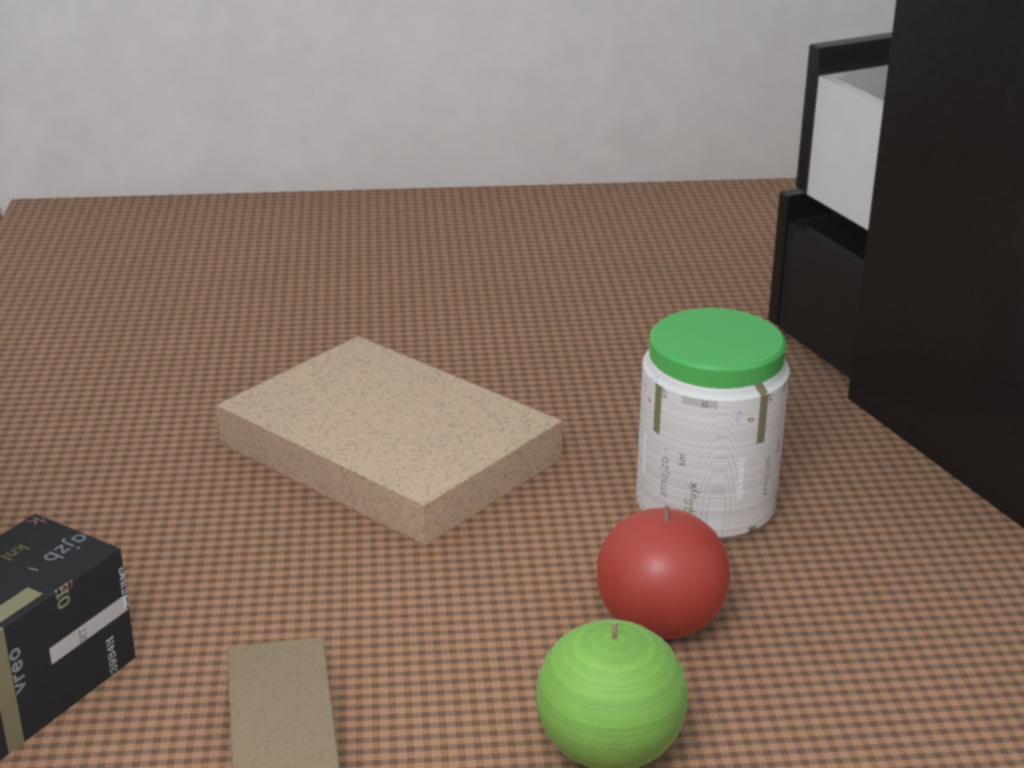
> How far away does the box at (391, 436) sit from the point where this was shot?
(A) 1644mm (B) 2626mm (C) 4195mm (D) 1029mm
D
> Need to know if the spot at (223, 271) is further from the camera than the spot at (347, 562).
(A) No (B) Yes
B
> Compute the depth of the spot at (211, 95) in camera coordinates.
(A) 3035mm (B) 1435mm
B
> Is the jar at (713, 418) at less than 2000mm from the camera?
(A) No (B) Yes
B
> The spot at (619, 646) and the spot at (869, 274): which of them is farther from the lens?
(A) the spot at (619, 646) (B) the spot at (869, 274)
B
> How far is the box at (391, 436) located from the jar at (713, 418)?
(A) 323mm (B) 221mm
B
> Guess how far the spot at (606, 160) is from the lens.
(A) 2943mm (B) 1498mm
B
